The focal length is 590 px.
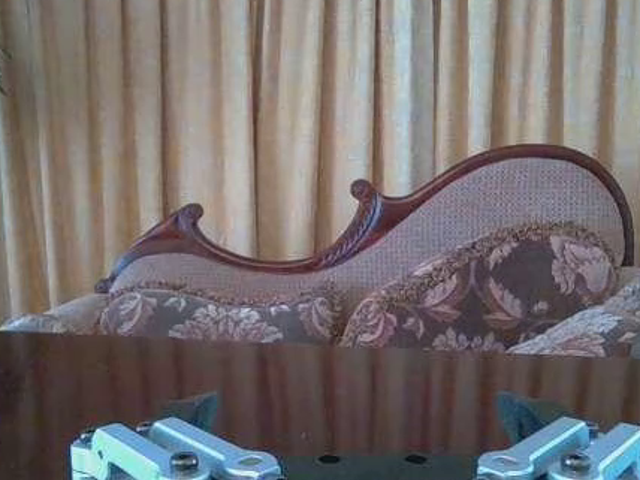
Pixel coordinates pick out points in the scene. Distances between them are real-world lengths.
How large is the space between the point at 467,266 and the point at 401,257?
0.871ft

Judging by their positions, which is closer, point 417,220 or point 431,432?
point 431,432

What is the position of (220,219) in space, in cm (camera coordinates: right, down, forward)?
(-41.6, -8.6, 247.1)

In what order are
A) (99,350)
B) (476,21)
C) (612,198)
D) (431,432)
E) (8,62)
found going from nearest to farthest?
(431,432) < (99,350) < (612,198) < (476,21) < (8,62)

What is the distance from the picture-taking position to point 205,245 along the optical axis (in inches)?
75.92

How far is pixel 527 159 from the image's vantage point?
173.7 cm

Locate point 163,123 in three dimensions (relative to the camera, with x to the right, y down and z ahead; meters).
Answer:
(-0.643, -0.480, 2.447)

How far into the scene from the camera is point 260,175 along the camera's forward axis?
95.24 inches

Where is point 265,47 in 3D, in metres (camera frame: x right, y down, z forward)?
(-0.215, -0.764, 2.359)

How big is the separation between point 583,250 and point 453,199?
41.6cm

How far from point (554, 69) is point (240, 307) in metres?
1.498

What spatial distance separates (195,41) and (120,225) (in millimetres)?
827

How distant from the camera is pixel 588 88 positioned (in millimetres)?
2201

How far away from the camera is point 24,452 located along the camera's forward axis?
0.435 meters

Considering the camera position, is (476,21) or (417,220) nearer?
(417,220)

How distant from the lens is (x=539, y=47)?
2.214 meters

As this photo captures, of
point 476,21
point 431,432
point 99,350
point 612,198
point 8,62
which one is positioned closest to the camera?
point 431,432

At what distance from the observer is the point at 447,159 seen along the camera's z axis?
2311 mm

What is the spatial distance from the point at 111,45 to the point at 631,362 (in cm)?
235.6

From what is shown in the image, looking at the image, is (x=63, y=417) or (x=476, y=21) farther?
(x=476, y=21)

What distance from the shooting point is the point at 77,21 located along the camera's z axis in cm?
244.0

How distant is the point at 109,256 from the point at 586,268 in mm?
1924

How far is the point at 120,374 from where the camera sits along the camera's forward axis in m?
0.588
